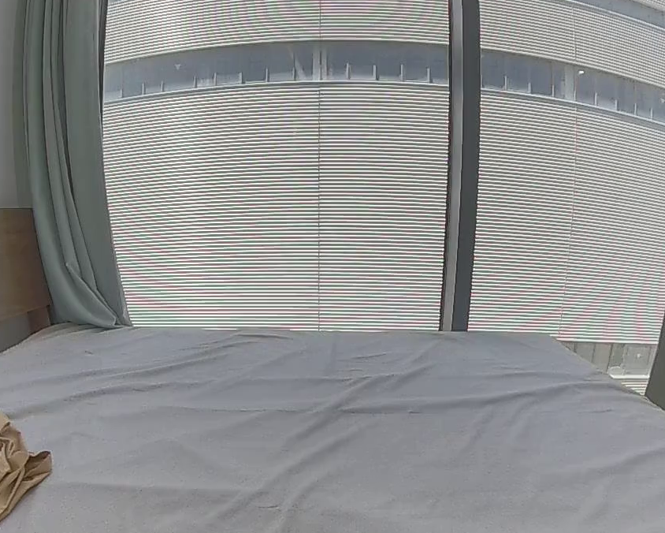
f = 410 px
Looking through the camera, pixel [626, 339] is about 4.8 ft away.
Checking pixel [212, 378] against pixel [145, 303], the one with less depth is pixel [212, 378].
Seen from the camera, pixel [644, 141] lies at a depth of 4.6 ft.
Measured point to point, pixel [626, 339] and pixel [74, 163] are 7.4 ft apart.
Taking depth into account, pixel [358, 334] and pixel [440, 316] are 1.3 ft apart.
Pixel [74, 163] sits 4.5 ft from the camera.
